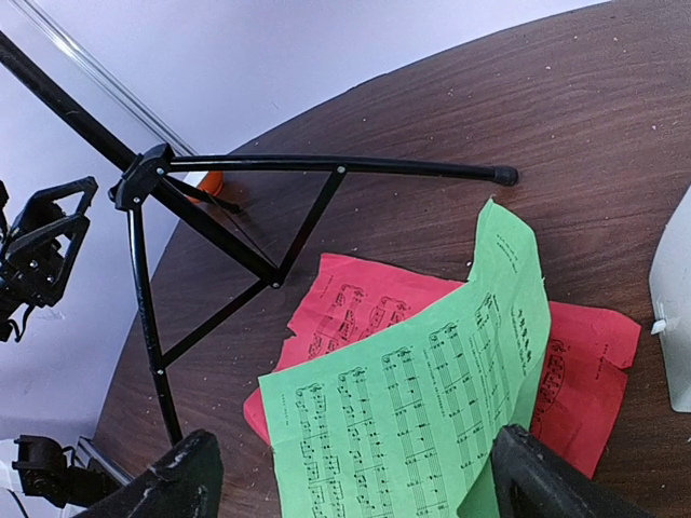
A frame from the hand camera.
Judging by the camera view, is the black metal tripod music stand @ 145,172 within 10 centimeters of the gripper's fingertips, straight-line?

No

Going by the picture alone, is the red paper page @ 358,297 up or down from the black metal tripod music stand @ 145,172? One word.

down

Could you check if the red paper page @ 358,297 is to the left or right of the black metal tripod music stand @ 145,172 in this image?

right

To put the green page @ 384,425 at the black metal tripod music stand @ 145,172, which way in the frame must it move? Answer with up or down.

up

The green page @ 384,425: which way does the black metal tripod music stand @ 145,172 have to move to get there, right or left?

right

